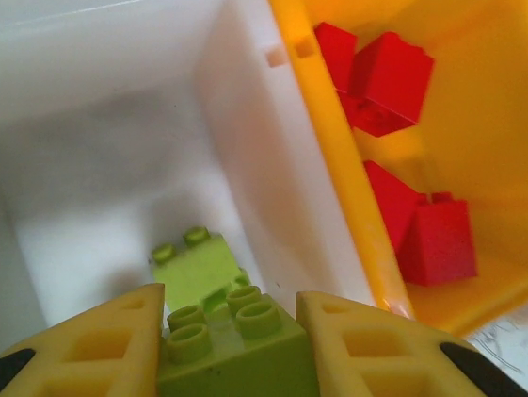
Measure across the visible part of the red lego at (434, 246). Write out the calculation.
Real span: about 3.9 cm
Opposite edges: (427, 201), (440, 283)
Span in pixels = sqrt((440 - 427)^2 + (283 - 201)^2) = 83 px
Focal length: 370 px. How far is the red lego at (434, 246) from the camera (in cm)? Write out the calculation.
Depth = focal length * real span / span in pixels = 370 * 3.9 / 83 = 17.4 cm
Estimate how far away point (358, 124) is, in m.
0.200
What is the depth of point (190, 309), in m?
0.090
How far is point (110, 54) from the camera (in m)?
0.138
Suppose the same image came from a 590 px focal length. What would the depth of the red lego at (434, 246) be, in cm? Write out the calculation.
Depth = focal length * real span / span in pixels = 590 * 3.9 / 83 = 27.7 cm
